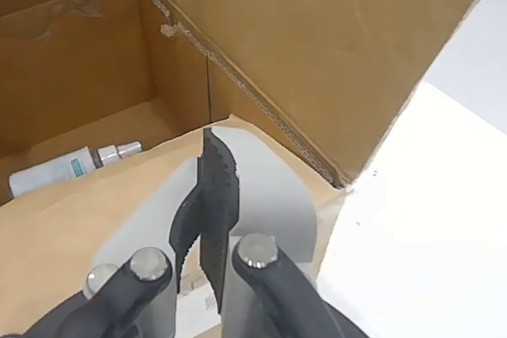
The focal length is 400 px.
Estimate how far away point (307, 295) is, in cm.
7.6
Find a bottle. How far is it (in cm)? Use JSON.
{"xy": [67, 166], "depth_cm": 38.9}
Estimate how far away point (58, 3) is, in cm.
35.6
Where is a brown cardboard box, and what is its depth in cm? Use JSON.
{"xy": [290, 3], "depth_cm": 22.1}
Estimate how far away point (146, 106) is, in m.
0.474
